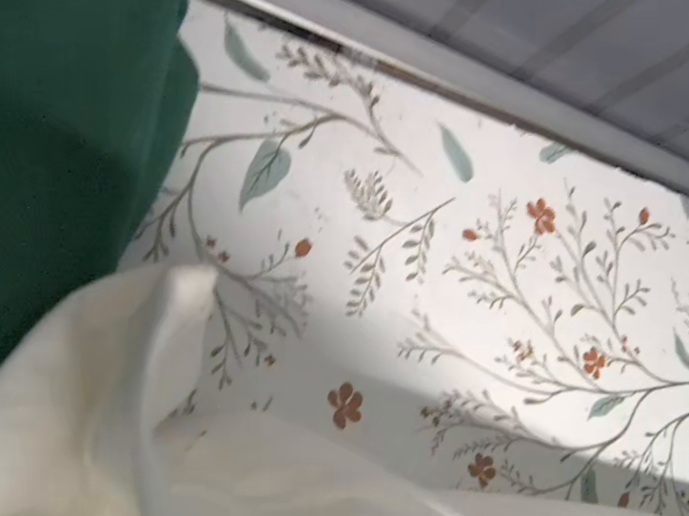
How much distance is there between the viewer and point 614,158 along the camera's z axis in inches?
15.25

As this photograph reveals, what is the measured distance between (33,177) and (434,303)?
0.176 m

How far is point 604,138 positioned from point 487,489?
21.8 cm

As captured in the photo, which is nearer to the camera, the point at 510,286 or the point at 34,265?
the point at 34,265

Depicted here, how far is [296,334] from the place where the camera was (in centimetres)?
25.6

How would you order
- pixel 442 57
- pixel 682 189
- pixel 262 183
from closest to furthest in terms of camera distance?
1. pixel 262 183
2. pixel 442 57
3. pixel 682 189

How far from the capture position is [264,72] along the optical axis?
0.277 meters

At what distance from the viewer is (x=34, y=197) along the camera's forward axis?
166 mm

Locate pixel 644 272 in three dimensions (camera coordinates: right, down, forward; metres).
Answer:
(0.170, 0.009, 0.361)

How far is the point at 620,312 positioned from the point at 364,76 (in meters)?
0.180

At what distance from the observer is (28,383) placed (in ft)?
0.492

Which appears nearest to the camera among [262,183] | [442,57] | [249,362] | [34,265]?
[34,265]

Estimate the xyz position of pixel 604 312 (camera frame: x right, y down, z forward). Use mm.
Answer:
(139, 28, 339)

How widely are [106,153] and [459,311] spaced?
176mm

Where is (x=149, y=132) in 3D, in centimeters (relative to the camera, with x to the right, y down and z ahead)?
(-5.2, -3.0, 17.7)

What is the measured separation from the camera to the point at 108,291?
16.6 cm

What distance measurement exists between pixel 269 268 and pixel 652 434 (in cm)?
22.8

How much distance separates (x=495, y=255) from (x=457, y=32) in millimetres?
115

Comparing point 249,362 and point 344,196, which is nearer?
point 249,362

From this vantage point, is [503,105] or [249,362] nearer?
[249,362]

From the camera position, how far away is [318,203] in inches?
10.82

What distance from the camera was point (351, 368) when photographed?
0.264m

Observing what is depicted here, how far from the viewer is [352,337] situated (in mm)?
267
